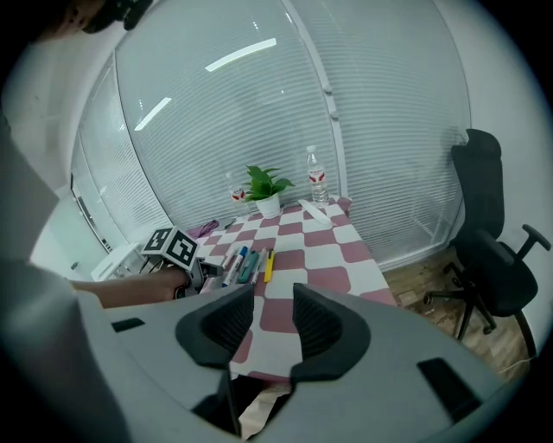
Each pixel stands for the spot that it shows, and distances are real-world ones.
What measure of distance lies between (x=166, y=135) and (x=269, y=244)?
2.614 feet

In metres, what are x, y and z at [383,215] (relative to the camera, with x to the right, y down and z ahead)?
(0.626, -0.021, 0.630)

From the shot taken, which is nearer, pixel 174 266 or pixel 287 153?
pixel 174 266

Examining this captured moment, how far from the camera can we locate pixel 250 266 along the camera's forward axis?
328mm

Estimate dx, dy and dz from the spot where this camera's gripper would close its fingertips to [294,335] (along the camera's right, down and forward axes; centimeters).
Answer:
(3.9, 13.9, 6.7)

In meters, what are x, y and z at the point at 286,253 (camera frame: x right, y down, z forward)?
(0.031, 0.094, 0.348)

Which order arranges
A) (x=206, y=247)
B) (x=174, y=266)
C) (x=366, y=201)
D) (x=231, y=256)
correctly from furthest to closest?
(x=366, y=201)
(x=206, y=247)
(x=231, y=256)
(x=174, y=266)

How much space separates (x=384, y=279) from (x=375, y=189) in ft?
1.781

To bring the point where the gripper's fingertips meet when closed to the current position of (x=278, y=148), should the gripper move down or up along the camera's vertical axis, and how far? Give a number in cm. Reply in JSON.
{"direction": "up", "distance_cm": 36.5}

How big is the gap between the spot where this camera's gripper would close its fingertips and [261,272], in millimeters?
227

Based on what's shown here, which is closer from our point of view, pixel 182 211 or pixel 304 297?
pixel 304 297

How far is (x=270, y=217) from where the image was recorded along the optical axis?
0.549 metres

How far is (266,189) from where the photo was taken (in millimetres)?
500

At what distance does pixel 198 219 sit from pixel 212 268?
24.82 inches

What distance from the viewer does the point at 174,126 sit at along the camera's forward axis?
49.2 cm

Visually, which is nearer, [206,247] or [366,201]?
[206,247]

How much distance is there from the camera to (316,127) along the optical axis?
0.465 m

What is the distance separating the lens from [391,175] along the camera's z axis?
1.687ft

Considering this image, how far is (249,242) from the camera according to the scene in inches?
17.69

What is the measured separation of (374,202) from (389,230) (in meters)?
0.270

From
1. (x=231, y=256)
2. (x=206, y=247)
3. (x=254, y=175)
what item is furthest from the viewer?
(x=206, y=247)

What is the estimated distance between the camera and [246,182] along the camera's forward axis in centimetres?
63.0

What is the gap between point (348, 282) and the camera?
0.222 m

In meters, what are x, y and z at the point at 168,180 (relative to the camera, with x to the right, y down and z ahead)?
(-0.655, -0.242, 0.658)

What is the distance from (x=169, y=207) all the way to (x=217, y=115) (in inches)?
26.59

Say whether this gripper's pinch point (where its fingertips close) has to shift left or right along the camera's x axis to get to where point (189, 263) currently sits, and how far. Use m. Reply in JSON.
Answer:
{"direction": "left", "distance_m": 0.151}

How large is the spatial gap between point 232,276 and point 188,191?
0.626 metres
